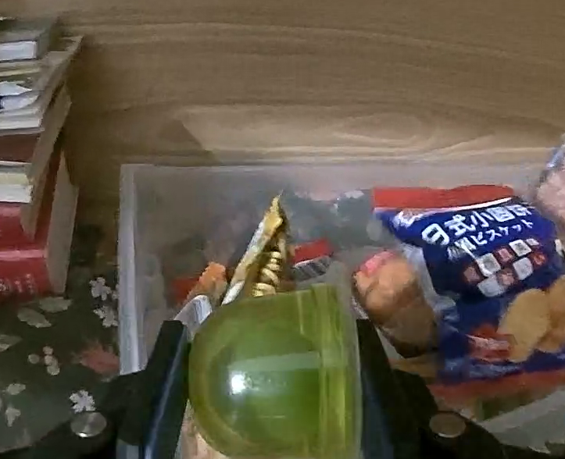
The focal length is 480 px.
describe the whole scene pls A dark two-fingered gripper holds a shiny green cup-like item above a clear plastic bin with snack packets in it, including a blue and red bag with biscuits printed on it. A stack of books sits to the left on a dark floral cloth, and a wood-grain surface is behind the bin.
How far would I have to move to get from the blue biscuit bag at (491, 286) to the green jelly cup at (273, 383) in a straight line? about 10.5 centimetres
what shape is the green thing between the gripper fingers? It's a rounded cup or dome shape with a flat rim on one side.
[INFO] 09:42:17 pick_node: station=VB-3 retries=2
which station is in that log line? Station VB-3
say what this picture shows A gripper is holding a translucent green cup-shaped item over a clear plastic bin of packaged snacks.
